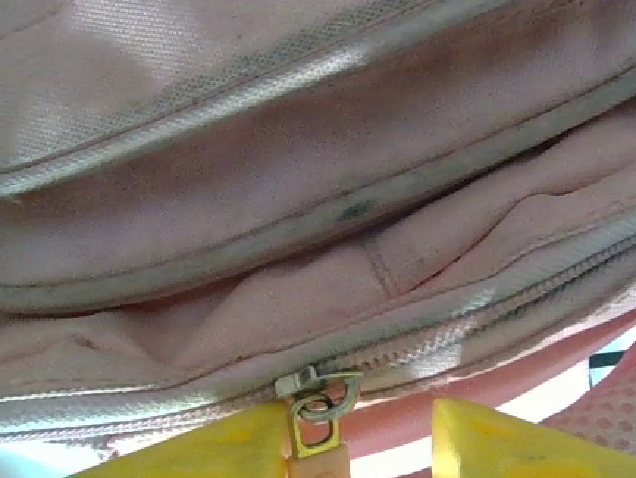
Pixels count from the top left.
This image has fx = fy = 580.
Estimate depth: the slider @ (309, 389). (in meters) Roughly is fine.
about 0.10 m
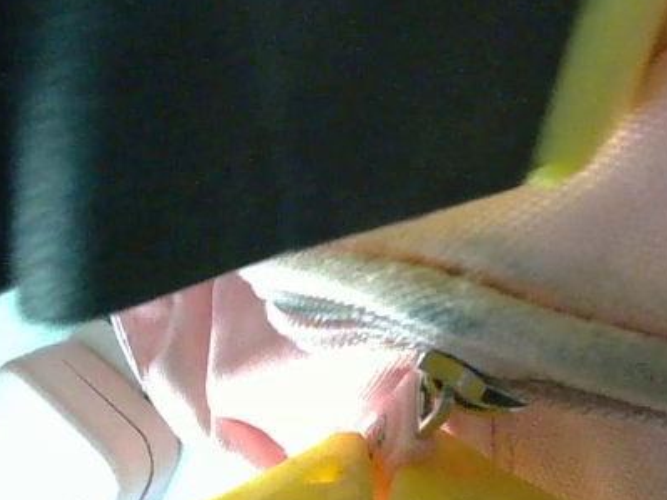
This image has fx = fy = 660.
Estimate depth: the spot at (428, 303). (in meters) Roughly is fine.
about 0.07 m
